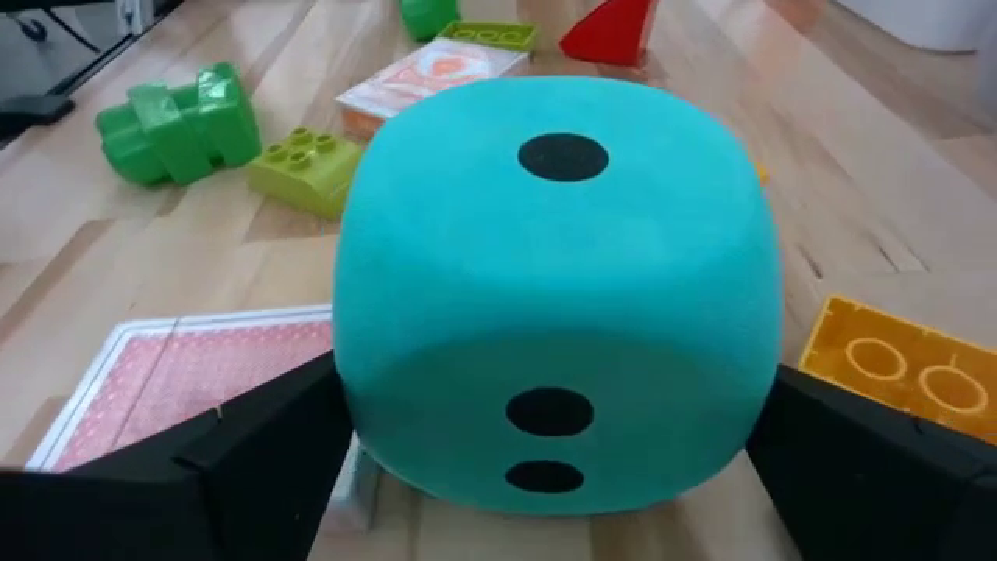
i wonder if the cyan die is wider than 1.2 in
(Y/N)

Y

In this picture, how far from the camera is the pink-backed card pack?

5.9 in

Work out how far the cyan die is from the camera's viewpoint.

2.5 in

What's the as-the-crow-flies distance from the cyan die at <558, 306> to the pink-backed card pack at <175, 365>?

5.4 in

